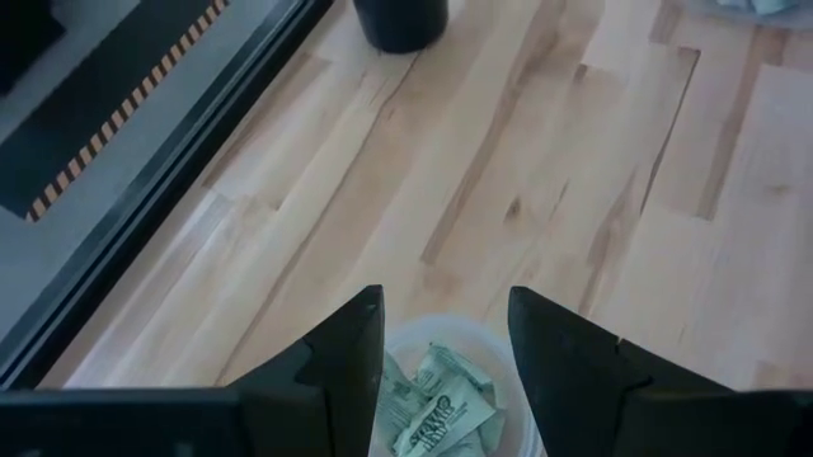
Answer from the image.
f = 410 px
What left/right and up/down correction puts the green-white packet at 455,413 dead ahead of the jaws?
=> In the plane at right angles to the fingers, the tool must move to align with the green-white packet at 455,413 by 1.5 cm right and 12.0 cm down.
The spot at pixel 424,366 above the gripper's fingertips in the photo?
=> No.
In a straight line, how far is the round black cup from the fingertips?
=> The Euclidean distance from the gripper fingertips to the round black cup is 33.3 cm.
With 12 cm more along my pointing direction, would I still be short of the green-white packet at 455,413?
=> no
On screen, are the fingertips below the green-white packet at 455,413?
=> No.
